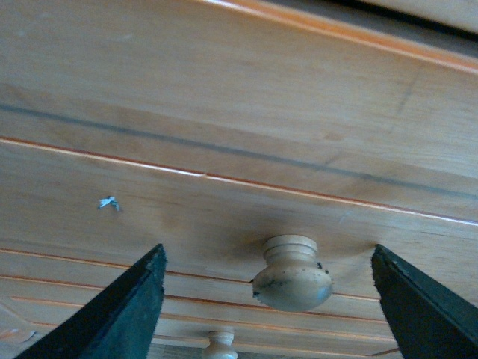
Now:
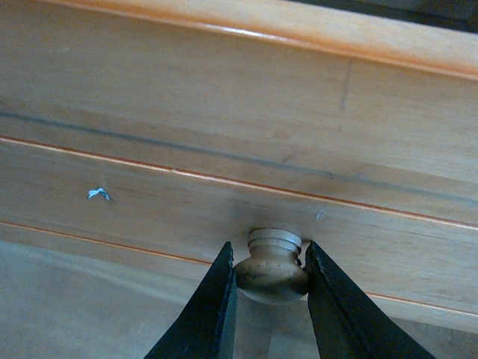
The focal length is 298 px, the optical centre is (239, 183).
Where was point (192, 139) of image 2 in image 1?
moved
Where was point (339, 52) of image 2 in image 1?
moved
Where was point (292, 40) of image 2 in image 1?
moved
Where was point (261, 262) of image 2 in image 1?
moved
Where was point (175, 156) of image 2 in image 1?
moved
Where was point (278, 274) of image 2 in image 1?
moved
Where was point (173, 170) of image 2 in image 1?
moved
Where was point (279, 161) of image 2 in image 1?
moved
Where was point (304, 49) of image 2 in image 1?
moved
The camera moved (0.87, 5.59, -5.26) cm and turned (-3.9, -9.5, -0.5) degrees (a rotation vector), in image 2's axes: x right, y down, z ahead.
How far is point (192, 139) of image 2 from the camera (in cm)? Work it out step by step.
In image 1: it moved, so can't triangulate
Depth ~ 6.7 cm
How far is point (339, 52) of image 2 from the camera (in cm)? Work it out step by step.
In image 1: it moved, so can't triangulate
Depth ~ 5.2 cm
